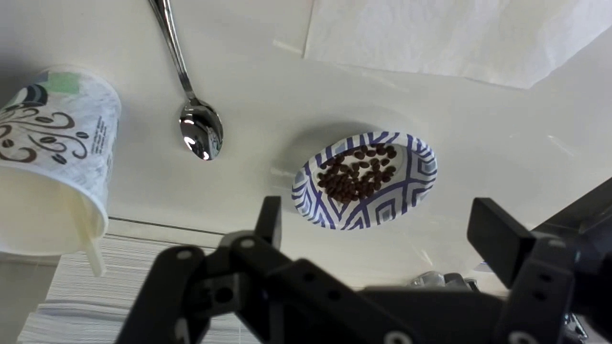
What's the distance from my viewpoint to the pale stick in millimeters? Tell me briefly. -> Somewhere near 233 millimeters.
